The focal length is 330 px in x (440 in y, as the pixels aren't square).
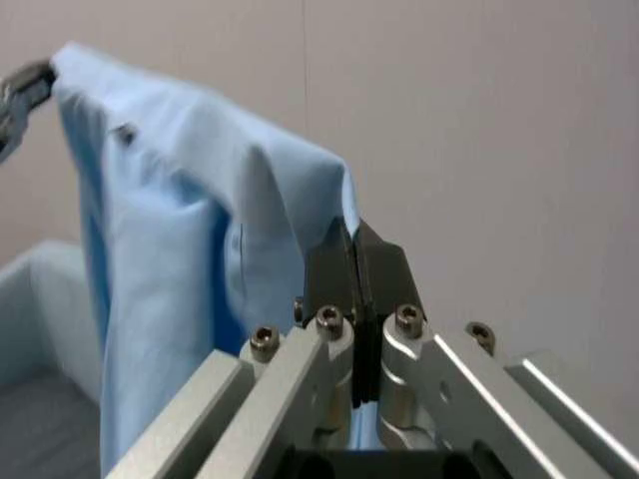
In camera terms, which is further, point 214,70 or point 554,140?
point 214,70

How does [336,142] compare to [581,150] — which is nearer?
[581,150]

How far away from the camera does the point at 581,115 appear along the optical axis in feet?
1.285

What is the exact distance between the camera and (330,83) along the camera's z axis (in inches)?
22.28

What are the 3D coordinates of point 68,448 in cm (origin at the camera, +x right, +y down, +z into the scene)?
(-71.4, 44.9, 92.6)

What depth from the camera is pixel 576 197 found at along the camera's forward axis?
1.341 ft

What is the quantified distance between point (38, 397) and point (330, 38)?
1310mm

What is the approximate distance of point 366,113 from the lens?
1.786 feet

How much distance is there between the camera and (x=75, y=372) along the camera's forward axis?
120.7cm

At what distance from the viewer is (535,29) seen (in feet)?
1.321

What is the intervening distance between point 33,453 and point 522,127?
1.308 metres

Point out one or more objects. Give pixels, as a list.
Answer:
- cloth (190,211)

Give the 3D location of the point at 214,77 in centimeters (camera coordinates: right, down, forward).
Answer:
(-21.7, -26.2, 68.9)

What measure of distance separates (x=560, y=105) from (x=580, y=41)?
0.180 feet

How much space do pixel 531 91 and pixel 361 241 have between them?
416 mm

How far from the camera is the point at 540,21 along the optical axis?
400 mm

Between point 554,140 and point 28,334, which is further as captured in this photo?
point 28,334

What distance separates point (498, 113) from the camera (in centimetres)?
44.0
